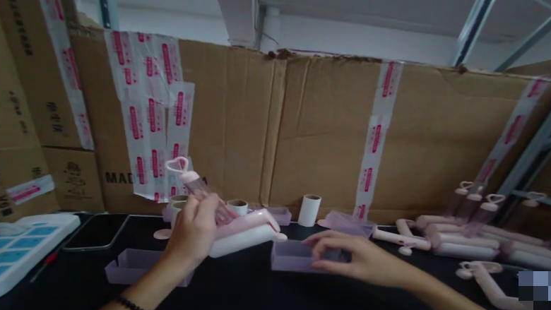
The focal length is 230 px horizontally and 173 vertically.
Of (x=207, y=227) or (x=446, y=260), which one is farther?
(x=446, y=260)

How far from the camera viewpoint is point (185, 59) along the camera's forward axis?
483 mm

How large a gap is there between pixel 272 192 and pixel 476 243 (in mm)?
467

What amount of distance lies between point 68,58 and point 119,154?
0.23m

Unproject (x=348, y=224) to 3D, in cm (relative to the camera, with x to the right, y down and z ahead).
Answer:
(18.2, 22.8, 54.2)

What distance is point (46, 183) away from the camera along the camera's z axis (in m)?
0.49

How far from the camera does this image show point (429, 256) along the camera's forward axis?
1.546ft

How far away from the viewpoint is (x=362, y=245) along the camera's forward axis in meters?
0.29

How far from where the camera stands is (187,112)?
0.50m

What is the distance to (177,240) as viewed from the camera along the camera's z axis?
0.24 meters

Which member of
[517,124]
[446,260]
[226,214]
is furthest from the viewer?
[517,124]

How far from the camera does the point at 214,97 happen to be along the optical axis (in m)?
0.50

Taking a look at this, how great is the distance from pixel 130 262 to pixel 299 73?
55.1 cm

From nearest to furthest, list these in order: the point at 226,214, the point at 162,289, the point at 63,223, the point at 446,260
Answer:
the point at 162,289 → the point at 226,214 → the point at 63,223 → the point at 446,260

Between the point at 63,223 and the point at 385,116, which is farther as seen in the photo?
the point at 385,116

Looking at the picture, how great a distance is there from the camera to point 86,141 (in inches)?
19.07

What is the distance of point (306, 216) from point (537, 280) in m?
0.45

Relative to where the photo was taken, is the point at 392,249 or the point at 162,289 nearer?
the point at 162,289

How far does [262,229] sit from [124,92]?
445mm

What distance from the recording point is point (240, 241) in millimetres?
289

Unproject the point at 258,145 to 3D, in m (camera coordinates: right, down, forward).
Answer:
(-0.039, -0.025, 0.539)

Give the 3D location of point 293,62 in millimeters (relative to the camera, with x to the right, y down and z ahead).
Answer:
(34, -234, 512)

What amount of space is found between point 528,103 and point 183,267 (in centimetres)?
83.0
